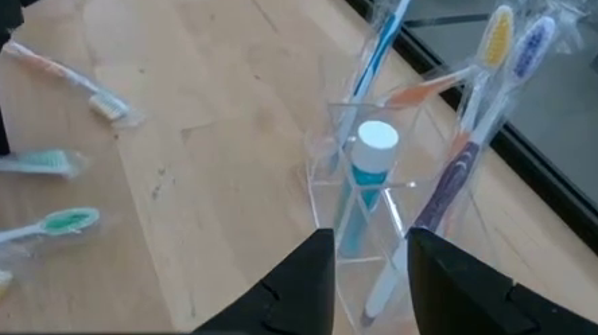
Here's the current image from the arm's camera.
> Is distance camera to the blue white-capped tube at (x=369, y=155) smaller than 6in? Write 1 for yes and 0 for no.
0
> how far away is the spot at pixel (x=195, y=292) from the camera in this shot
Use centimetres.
Depth: 25.9cm.
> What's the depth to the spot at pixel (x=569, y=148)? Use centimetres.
About 175.9cm.
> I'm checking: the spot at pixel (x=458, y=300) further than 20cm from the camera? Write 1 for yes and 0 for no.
0
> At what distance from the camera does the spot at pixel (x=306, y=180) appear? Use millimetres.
Its depth is about 330mm.
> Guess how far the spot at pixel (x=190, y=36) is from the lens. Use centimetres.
It's 43.9cm away.
